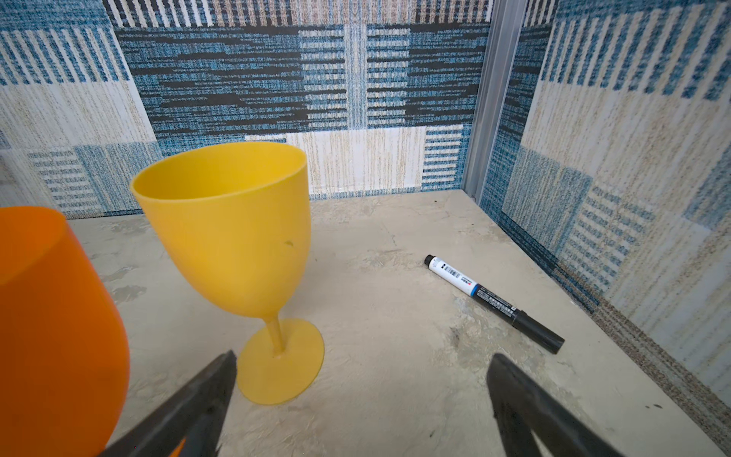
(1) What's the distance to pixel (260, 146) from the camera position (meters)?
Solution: Roughly 0.172 meters.
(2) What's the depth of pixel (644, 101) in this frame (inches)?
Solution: It's about 9.4 inches away.
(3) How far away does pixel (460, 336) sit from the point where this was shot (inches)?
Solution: Somewhere near 9.5 inches.
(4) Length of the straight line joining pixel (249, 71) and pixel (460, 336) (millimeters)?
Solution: 449 millimeters or so.
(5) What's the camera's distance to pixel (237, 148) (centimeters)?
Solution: Around 17.1 centimeters.
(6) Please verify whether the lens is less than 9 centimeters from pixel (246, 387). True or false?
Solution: false
